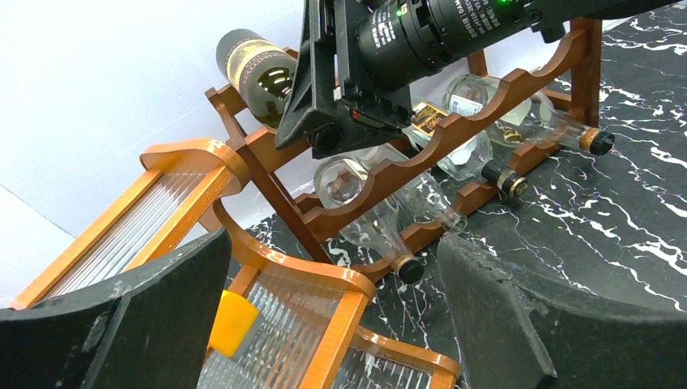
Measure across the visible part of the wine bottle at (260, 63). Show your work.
True span ≈ 6.5 cm
Edges: (240, 96), (272, 44)
Apparent span = √((272 - 240)² + (96 - 44)²) = 61 px
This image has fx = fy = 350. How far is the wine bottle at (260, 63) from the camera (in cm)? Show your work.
Distance = focal length · true span / apparent span = 350 · 6.5 / 61 = 37.3 cm
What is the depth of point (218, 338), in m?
0.267
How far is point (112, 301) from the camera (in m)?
0.075
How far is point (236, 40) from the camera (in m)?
0.415
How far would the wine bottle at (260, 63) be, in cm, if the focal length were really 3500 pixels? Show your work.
Distance = focal length · true span / apparent span = 3500 · 6.5 / 61 = 373.0 cm
